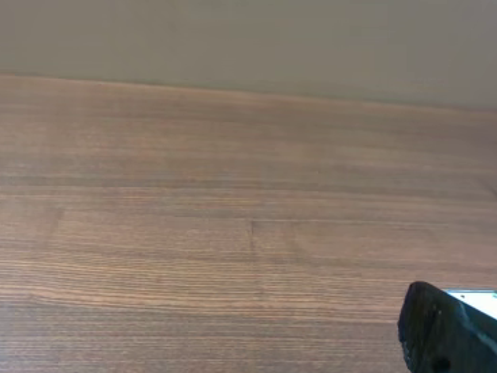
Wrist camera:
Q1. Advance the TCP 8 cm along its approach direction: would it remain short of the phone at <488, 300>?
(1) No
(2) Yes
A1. (2)

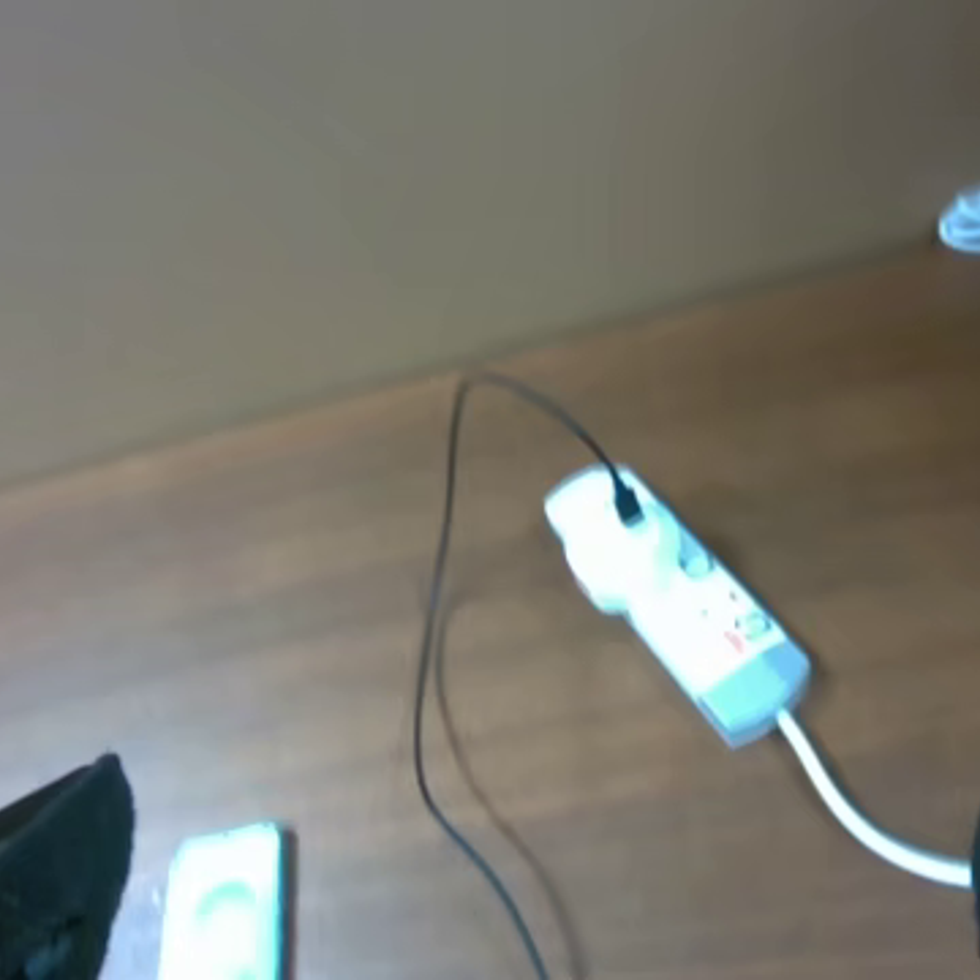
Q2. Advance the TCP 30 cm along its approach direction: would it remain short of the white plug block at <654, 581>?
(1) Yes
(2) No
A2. (1)

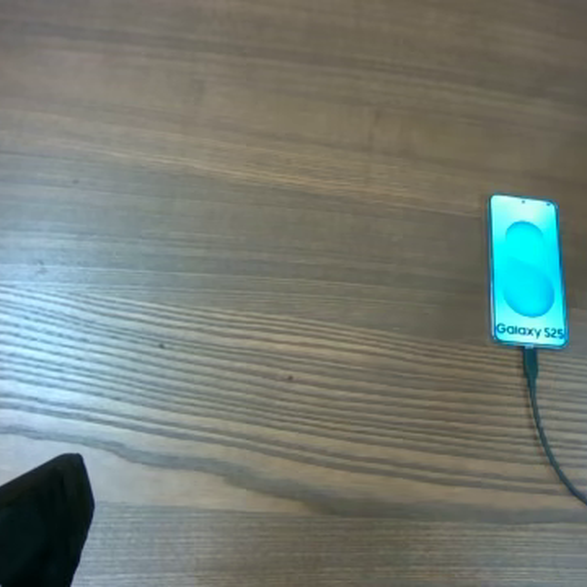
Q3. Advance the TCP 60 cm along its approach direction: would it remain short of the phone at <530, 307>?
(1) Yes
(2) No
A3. (2)

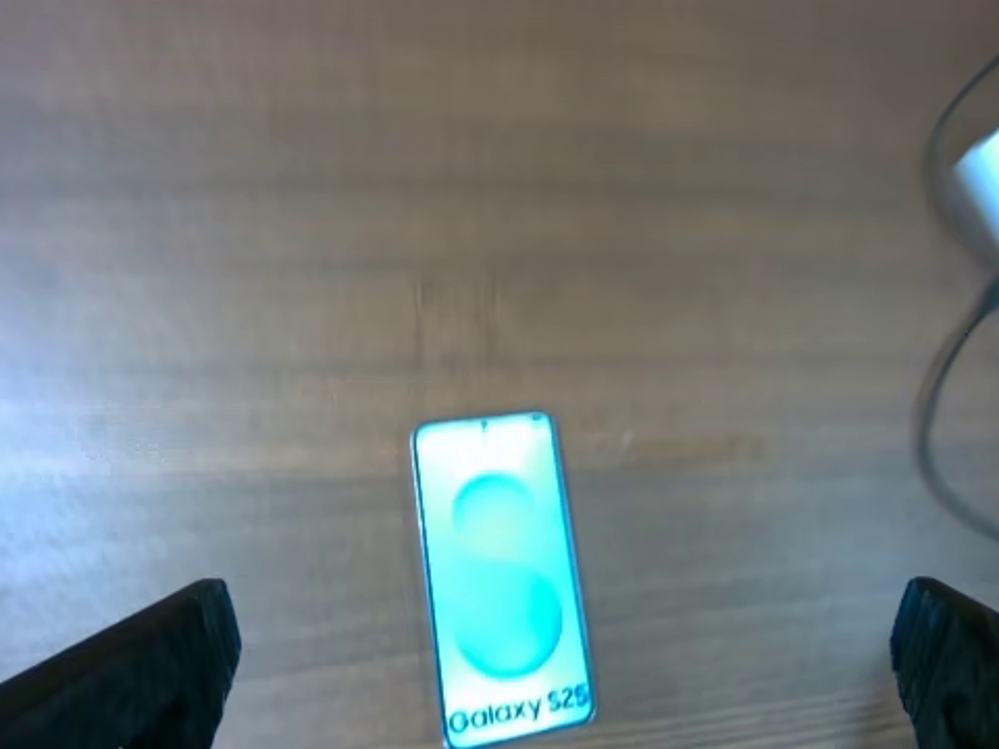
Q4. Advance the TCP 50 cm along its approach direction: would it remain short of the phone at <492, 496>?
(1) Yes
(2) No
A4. (2)

